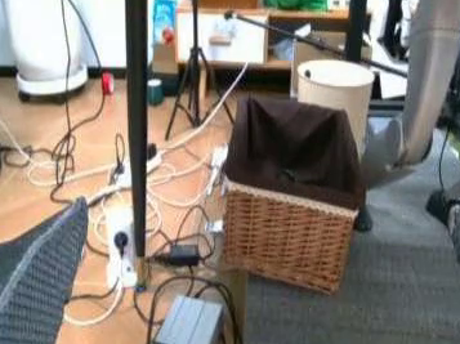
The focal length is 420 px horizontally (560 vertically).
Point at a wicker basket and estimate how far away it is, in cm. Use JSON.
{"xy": [291, 206], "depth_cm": 95.6}
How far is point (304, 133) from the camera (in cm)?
130.2
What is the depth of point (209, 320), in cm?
106.5
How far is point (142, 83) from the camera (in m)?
0.933
